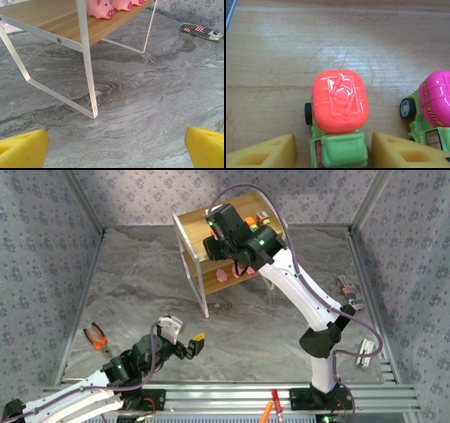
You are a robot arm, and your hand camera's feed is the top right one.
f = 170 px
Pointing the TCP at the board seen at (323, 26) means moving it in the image up.
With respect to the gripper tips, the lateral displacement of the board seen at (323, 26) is 8 mm left.
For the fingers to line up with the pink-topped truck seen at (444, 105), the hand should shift 52 mm right.
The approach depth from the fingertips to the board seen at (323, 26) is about 69 mm.
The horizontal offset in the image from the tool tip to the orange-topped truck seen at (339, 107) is 2 mm right.
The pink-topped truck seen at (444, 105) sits 77 mm from the camera.
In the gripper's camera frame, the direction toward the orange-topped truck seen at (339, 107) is up.
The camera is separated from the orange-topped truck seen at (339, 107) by 72 mm.
